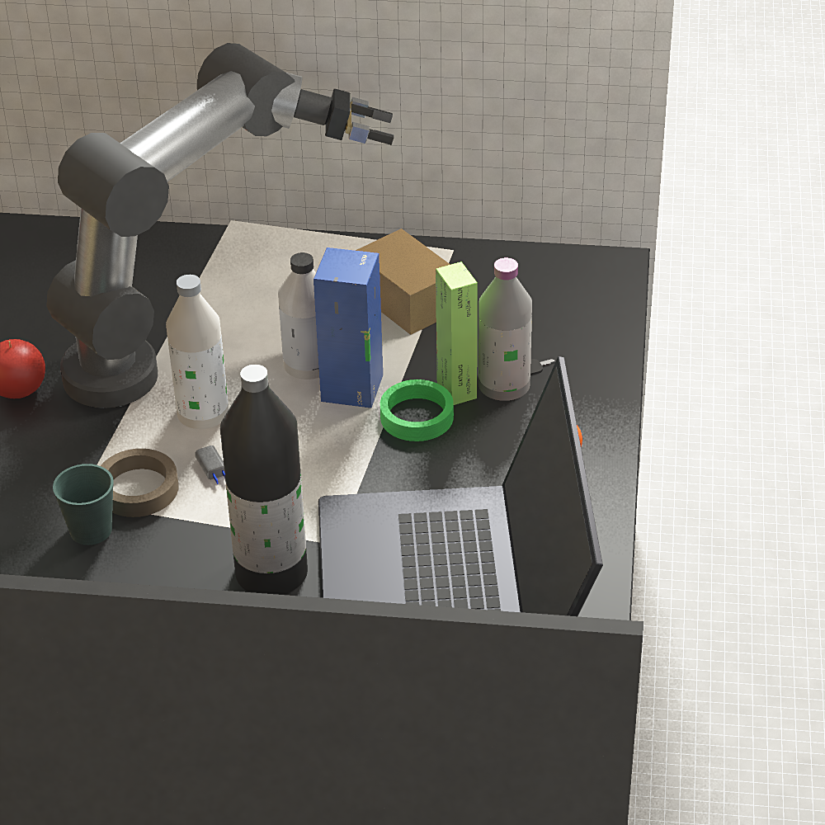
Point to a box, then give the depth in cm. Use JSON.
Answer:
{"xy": [349, 327], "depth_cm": 260.7}

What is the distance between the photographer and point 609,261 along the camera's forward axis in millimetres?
2927

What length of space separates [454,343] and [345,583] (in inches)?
14.85

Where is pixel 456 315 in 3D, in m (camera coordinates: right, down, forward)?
(0.056, -0.124, 2.596)

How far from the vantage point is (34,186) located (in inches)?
124.07

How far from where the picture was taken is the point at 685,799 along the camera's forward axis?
3052 millimetres

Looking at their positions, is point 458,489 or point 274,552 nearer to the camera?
point 274,552

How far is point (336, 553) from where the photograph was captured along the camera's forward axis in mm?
2468

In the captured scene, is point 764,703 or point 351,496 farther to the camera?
point 764,703

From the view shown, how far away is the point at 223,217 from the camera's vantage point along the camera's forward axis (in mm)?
3147

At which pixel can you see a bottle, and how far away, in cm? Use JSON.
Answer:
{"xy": [196, 358], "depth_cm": 258.7}

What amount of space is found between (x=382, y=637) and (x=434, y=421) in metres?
0.529

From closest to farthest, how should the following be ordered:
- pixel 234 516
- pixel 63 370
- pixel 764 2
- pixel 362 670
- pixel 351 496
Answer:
pixel 362 670
pixel 234 516
pixel 351 496
pixel 63 370
pixel 764 2

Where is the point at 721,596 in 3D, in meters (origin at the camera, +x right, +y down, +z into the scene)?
(0.512, 0.304, 3.370)

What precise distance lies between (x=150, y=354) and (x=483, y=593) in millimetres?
614

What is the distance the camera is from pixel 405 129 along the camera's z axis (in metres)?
3.003

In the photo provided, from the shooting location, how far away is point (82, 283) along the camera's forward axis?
2615mm

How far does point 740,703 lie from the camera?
3.193 meters

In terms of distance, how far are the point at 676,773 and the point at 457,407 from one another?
30.11 inches
